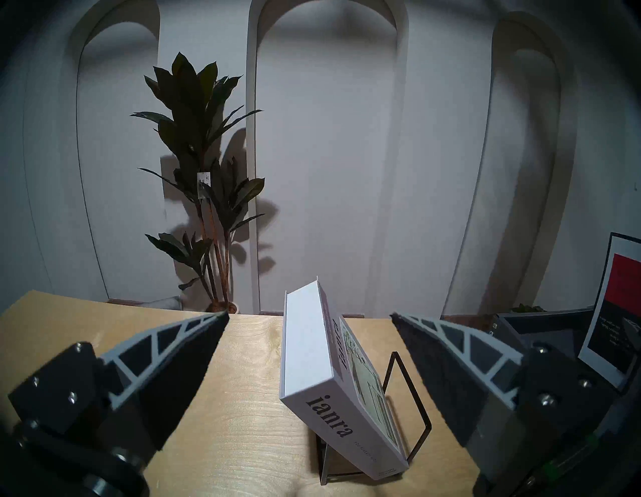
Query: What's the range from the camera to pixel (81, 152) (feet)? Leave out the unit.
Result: 4.5
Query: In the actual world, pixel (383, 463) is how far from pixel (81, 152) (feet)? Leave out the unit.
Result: 7.3
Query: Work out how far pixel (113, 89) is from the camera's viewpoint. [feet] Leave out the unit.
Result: 4.1
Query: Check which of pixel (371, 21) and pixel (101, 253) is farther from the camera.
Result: pixel (101, 253)
